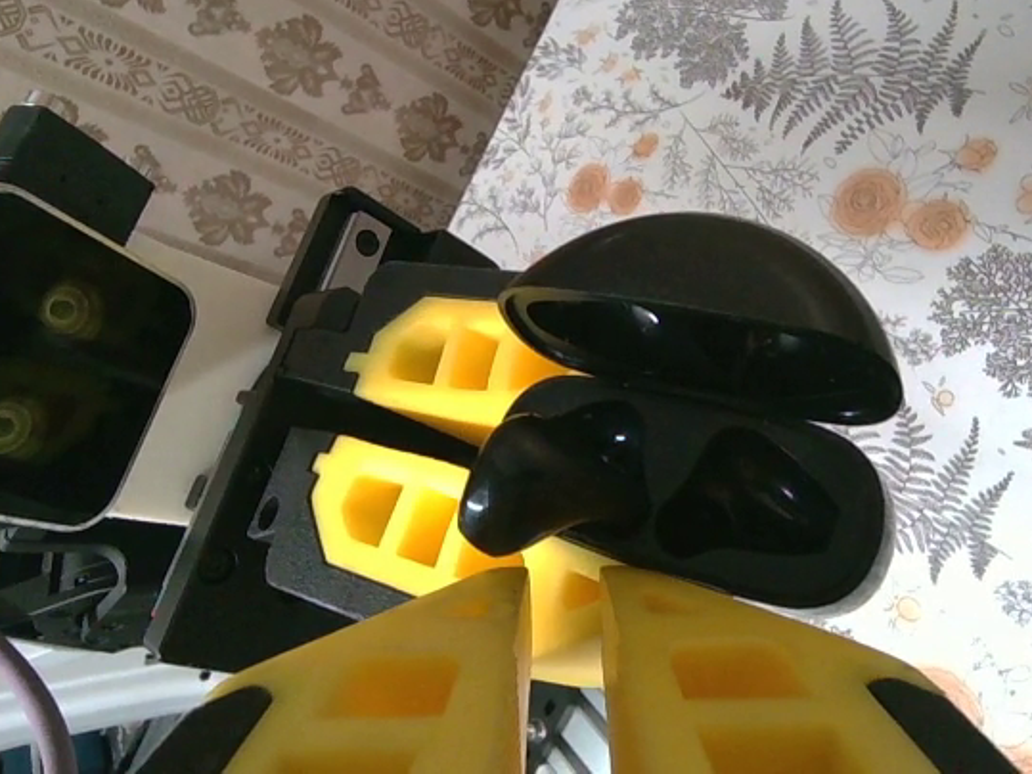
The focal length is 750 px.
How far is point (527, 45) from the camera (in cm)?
74.3
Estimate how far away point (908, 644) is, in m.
0.340
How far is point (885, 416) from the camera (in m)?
0.079
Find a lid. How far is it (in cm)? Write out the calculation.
Location: (713, 305)
Opposite edges: (530, 267), (889, 347)
Apparent span = sqrt((889 - 530)^2 + (347 - 267)^2) = 368 px
True span ≈ 4.0 cm
Distance from the camera = focal length * true span / apparent span = 750 * 4.0 / 368 = 8.2 cm
